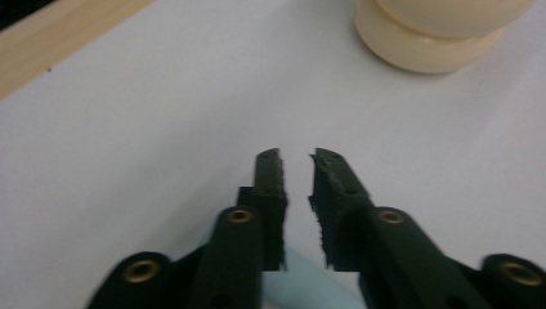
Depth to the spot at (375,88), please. 19.9 cm.
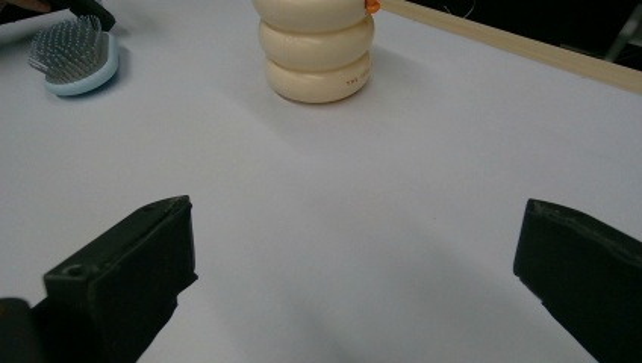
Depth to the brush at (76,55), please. 34.1 cm.
